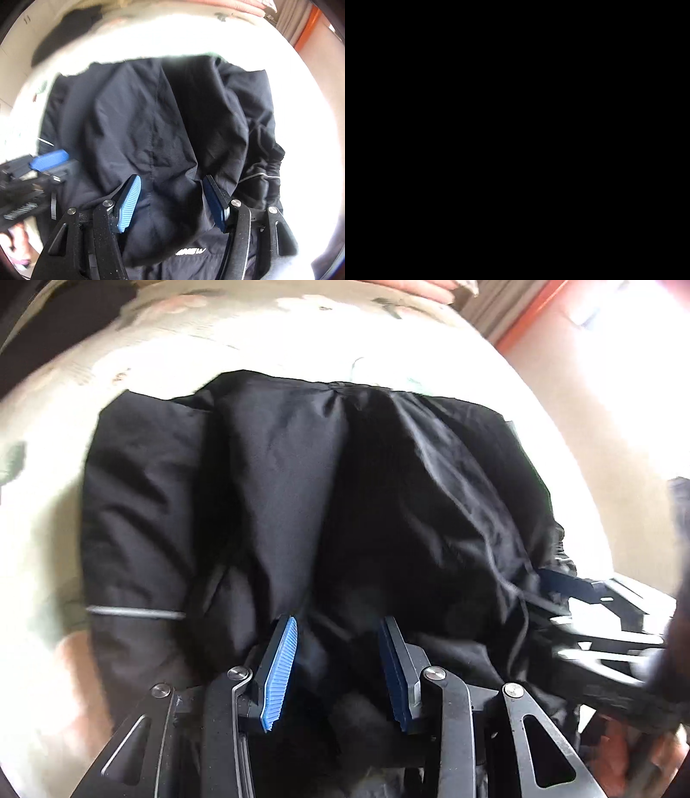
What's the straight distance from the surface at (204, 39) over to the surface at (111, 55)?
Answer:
277 millimetres.
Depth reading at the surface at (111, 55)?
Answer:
288 millimetres.
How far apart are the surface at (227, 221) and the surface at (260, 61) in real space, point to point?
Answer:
455 millimetres.
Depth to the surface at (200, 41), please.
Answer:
294 millimetres.
